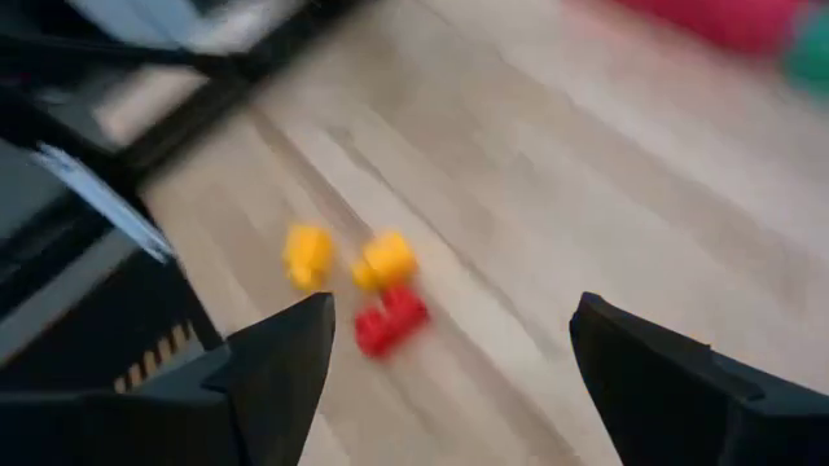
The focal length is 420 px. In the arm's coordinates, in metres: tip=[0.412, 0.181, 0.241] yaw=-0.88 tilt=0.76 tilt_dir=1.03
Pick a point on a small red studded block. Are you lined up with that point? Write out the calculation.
Small red studded block: pixel (381, 328)
Spot straight below the gripper: (525, 359)
Gap right in the image ~ -0.113 m
Gap up in the image ~ 0.026 m
Image right, in the arm's axes = (cos(yaw), sin(yaw)) = (cos(-0.88), sin(-0.88)) = (0.637, -0.771)
Image up, in the arm's axes = (-sin(yaw), cos(yaw)) = (0.771, 0.637)
Move = gap right * image right + gap up * image up = -0.113 * (0.637, -0.771) + 0.026 * (0.771, 0.637) = (-0.052, 0.104) m
New position = tip + move = (0.412, 0.181) + (-0.052, 0.104) = (0.360, 0.285) m
Distance to move = sqrt((-0.052)**2 + 0.104**2) = 0.116 m
Lined up (within 0.02 m)? 0.116 >= 0.02, so no
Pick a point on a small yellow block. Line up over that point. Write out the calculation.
Small yellow block: pixel (308, 245)
Spot straight below the gripper: (525, 359)
Gap right in the image ~ -0.186 m
Gap up in the image ~ 0.105 m
Image right, in the arm's axes = (cos(yaw), sin(yaw)) = (cos(-0.88), sin(-0.88)) = (0.637, -0.771)
Image up, in the arm's axes = (-sin(yaw), cos(yaw)) = (0.771, 0.637)
Move = gap right * image right + gap up * image up = -0.186 * (0.637, -0.771) + 0.105 * (0.771, 0.637) = (-0.038, 0.210) m
New position = tip + move = (0.412, 0.181) + (-0.038, 0.210) = (0.374, 0.391) m
Distance to move = sqrt((-0.038)**2 + 0.210**2) = 0.213 m
Lined up to begin with (within 0.02 m)? 0.213 >= 0.02, so no
